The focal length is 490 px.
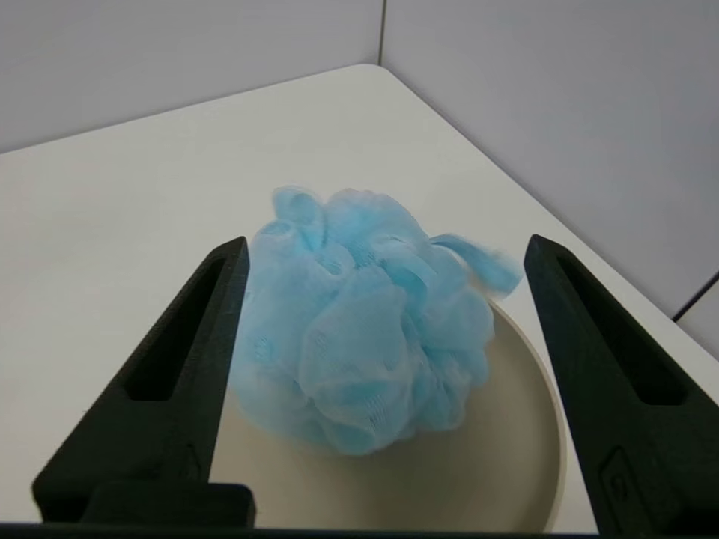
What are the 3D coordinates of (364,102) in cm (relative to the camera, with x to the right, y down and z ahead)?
(0.5, -18.1, 53.3)

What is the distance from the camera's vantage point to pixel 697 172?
1.028 feet

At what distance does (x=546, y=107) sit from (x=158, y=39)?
35.4cm

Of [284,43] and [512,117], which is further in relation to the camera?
[284,43]

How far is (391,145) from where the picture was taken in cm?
48.8

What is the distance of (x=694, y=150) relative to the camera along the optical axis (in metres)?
0.31

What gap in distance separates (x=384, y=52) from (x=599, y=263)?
0.35 metres

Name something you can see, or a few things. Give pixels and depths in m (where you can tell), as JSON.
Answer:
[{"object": "pouf", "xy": [362, 336]}, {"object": "plate", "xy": [519, 449], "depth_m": 0.280}]

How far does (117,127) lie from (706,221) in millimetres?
501

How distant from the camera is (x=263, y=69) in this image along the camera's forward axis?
1.733ft

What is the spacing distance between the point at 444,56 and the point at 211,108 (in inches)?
9.60

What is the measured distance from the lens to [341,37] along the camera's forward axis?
1.819 feet

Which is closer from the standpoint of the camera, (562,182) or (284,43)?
(562,182)

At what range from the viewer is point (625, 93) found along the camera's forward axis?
0.34 meters

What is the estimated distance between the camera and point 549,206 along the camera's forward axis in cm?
43.6

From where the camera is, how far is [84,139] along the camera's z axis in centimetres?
46.2

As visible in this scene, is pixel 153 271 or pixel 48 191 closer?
pixel 153 271

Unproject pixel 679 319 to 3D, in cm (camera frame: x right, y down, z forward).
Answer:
(23.4, 3.7, 36.2)
